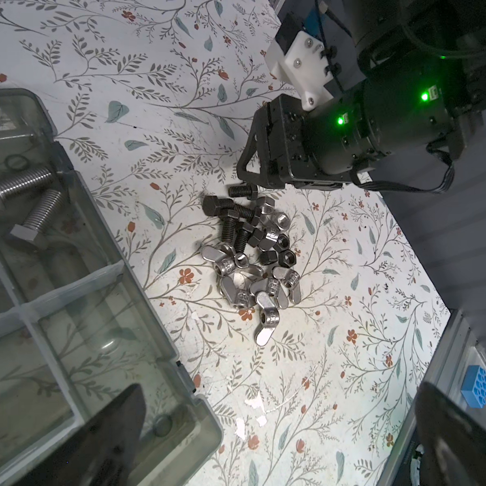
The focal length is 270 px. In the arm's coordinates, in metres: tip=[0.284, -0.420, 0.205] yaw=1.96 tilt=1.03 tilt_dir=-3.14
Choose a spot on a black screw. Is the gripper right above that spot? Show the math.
Black screw: pixel (245, 191)
Spot straight below the gripper: (162, 394)
Offset right in the image: about 0.060 m
Offset up in the image: about 0.209 m
Image right, in the arm's axes = (cos(yaw), sin(yaw)) = (cos(1.96), sin(1.96)) = (-0.379, 0.925)
Image up, in the arm's axes = (-sin(yaw), cos(yaw)) = (-0.925, -0.379)
Move = offset right * image right + offset up * image up = 0.060 * (-0.379, 0.925) + 0.209 * (-0.925, -0.379) = (-0.216, -0.024) m
New position = tip + move = (0.284, -0.420) + (-0.216, -0.024) = (0.068, -0.444) m
Distance to move = sqrt((-0.216)^2 + (-0.024)^2) = 0.217 m
Lined up (within 0.02 m)? 0.217 >= 0.02, so no
